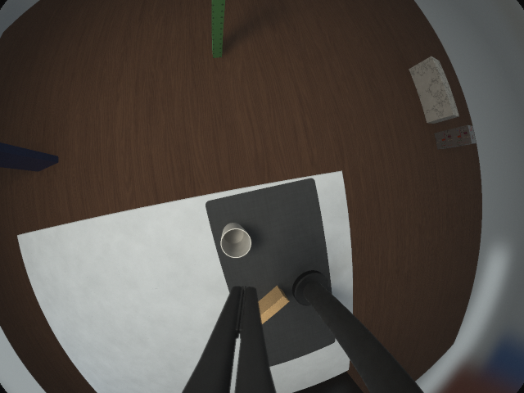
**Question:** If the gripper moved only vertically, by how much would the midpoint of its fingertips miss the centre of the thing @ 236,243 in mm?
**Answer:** 21

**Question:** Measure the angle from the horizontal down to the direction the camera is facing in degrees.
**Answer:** 79

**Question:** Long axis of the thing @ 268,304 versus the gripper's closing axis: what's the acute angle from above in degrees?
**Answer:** 44

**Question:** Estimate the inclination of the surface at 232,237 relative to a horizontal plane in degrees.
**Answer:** 0

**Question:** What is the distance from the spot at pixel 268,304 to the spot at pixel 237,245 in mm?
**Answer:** 149

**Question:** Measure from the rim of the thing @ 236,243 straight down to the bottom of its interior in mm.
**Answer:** 80

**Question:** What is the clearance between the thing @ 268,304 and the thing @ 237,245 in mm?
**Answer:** 136

